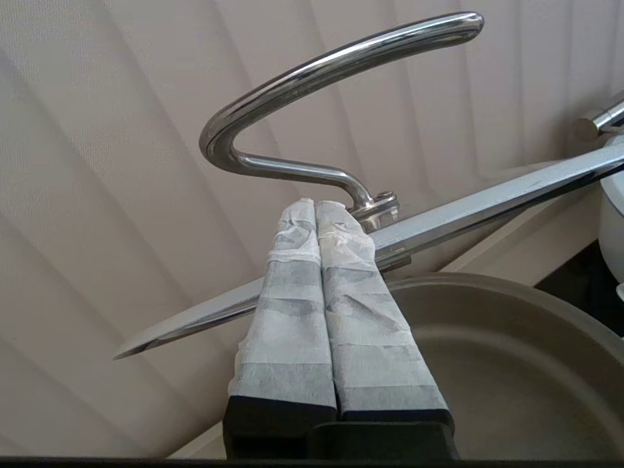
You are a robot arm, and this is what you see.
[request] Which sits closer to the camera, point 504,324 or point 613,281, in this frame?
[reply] Point 504,324 is in front.
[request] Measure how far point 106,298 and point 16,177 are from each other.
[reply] approx 133 mm
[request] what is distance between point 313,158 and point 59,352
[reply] roughly 307 mm
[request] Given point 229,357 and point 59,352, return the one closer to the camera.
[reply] That would be point 59,352.
